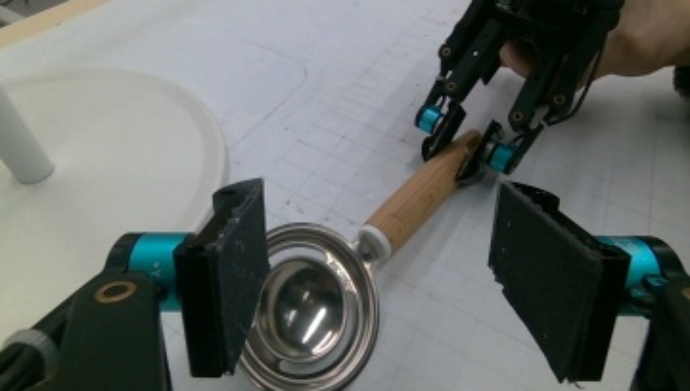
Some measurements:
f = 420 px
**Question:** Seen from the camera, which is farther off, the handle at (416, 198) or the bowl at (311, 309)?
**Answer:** the handle

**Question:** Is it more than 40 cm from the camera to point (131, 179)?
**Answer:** no

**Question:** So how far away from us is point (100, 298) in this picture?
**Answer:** 6.3 cm

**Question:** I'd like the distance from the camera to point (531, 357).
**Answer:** 19.1 cm

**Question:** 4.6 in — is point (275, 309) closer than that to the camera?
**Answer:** no

